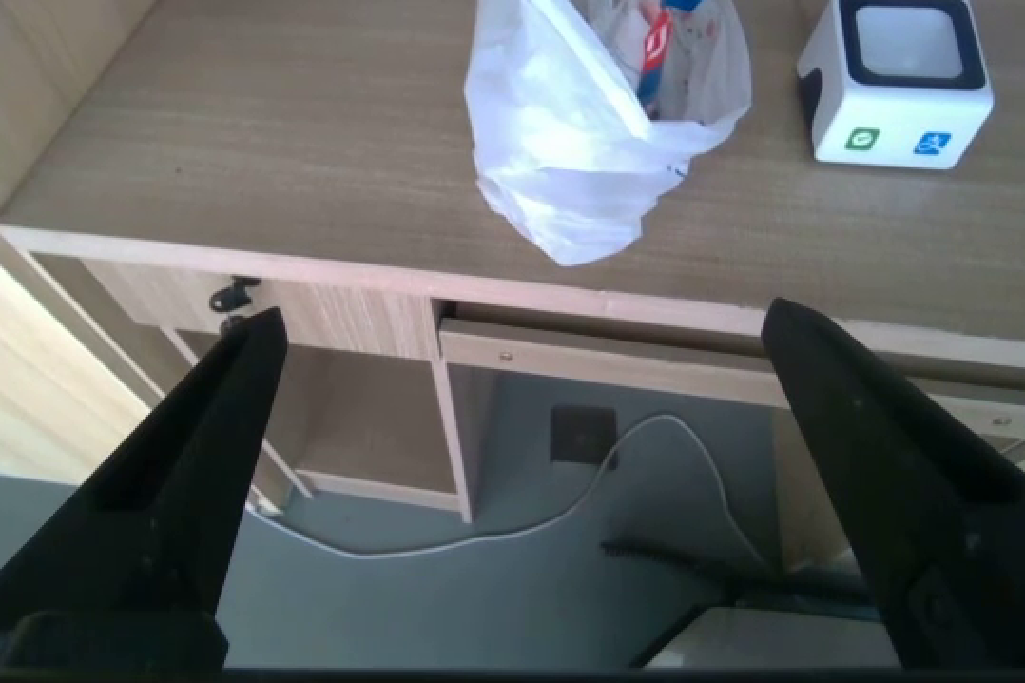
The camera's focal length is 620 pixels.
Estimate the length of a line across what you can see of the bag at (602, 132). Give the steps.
True size ≈ 15.7 cm
Edge pixels: (474, 132), (731, 132)
Size in the image = 731 − 474 = 257 px
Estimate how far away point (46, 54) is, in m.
0.472
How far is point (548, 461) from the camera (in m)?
1.079
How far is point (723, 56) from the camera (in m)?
0.438
